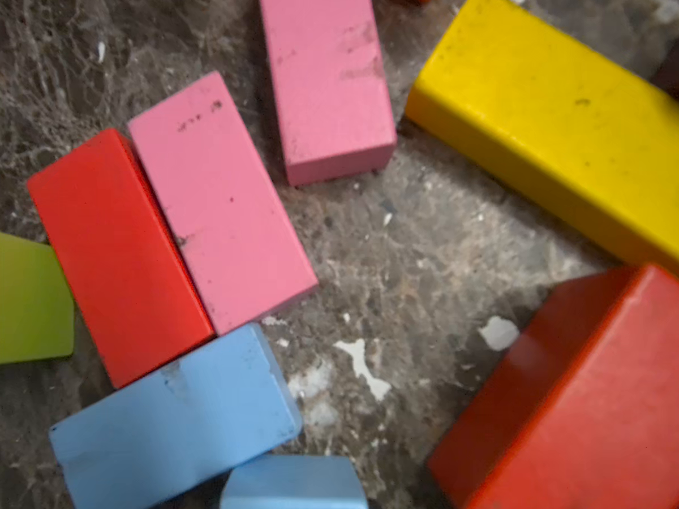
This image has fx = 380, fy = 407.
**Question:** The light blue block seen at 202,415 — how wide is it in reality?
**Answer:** 2.8cm.

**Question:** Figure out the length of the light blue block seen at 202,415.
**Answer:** 6.2cm.

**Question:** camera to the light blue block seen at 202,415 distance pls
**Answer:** 9.6cm.

